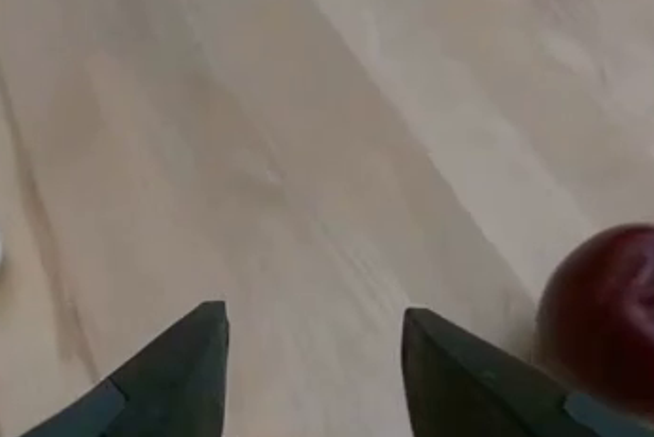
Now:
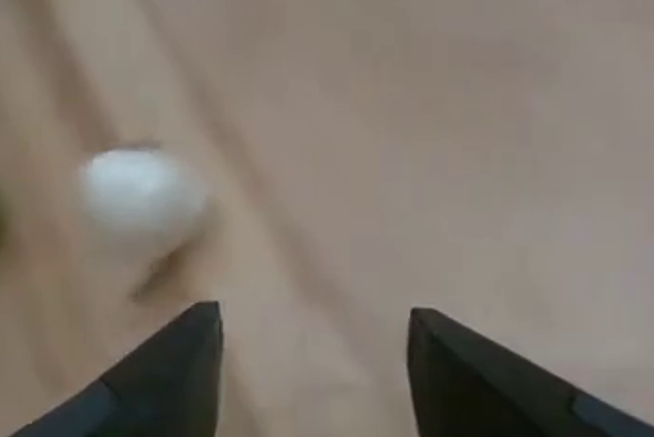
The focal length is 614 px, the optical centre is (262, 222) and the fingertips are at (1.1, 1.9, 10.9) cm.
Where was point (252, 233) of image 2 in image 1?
[36, 292]
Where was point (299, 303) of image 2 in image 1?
[58, 357]
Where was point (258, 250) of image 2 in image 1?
[37, 307]
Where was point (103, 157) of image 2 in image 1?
out of view
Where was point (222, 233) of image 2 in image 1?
[11, 288]
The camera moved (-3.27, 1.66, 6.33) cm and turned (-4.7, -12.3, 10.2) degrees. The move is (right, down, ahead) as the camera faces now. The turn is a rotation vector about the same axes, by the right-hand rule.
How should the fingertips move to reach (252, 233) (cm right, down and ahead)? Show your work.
In image 1: (36, 292)
Lens distortion: small
Without the rotation = (36, 292) rotated by (4.7, 12.3, -10.2) degrees = (188, 264)
Disparity in x = 188 - 252 = -64 px
Pixels from centre = 188 - 262 = -74 px
Depth = (focal length * move right - pixels from centre * move ahead) / disparity = (614 * (-3.27) - (-74) * 6.33) / (-64) = (-2007.78 - (-468.42)) / (-64) = -1539.36 / (-64) = 24.1 cm
Right of the camera = (x - centre x) * depth / focal length = (252 - 262) * 24.1 / 614 = -0.4 cm
Down from the camera = (y - centre y) * depth / focal length = (233 - 222) * 24.1 / 614 = 0.4 cm
Offset = (right, down, depth) - fingertips = (-0.4, 0.4, 24.1) - (1.1, 1.9, 10.9) = (-1.5, -1.5, 13.2) cm
Is that point where the fingertips would close? no
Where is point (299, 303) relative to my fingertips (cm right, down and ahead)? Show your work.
In image 1: (58, 357)
Lens distortion: small
Without the rotation = (58, 357) rotated by (4.7, 12.3, -10.2) degrees = (219, 321)
Disparity in x = 219 - 299 = -80 px
Pixels from centre = 219 - 262 = -43 px
Depth = (focal length * move right - pixels from centre * move ahead) / disparity = (614 * (-3.27) - (-43) * 6.33) / (-80) = (-2007.78 - (-272.19)) / (-80) = -1735.59 / (-80) = 21.7 cm
Right of the camera = (x - centre x) * depth / focal length = (299 - 262) * 21.7 / 614 = 1.3 cm
Down from the camera = (y - centre y) * depth / focal length = (303 - 222) * 21.7 / 614 = 2.9 cm
Offset = (right, down, depth) - fingertips = (1.3, 2.9, 21.7) - (1.1, 1.9, 10.9) = (0.2, 1.0, 10.8) cm
Is that point where the fingertips would close? no
